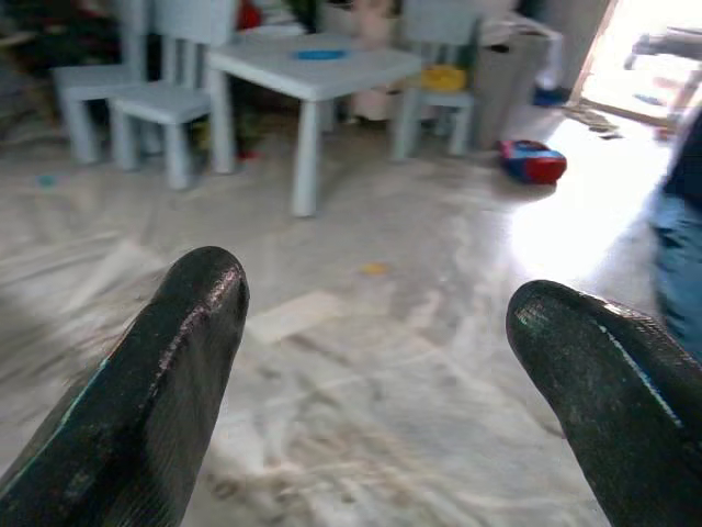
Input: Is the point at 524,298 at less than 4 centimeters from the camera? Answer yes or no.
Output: No.
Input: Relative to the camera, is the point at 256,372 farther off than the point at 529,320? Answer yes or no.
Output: Yes.
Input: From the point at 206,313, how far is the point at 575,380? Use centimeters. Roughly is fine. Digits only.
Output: 7
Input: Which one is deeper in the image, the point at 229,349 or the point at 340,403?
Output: point at 340,403
